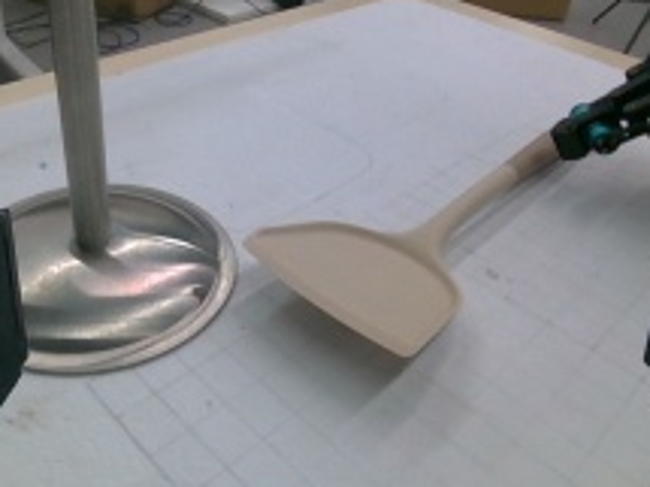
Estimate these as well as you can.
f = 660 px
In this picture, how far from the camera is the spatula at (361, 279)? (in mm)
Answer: 318 millimetres
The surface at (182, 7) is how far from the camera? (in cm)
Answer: 237 centimetres
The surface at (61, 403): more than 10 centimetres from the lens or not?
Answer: Yes
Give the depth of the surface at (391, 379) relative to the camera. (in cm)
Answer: 31 centimetres
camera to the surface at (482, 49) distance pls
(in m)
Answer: 0.66 metres
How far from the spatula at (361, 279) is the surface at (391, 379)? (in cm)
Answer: 5 centimetres
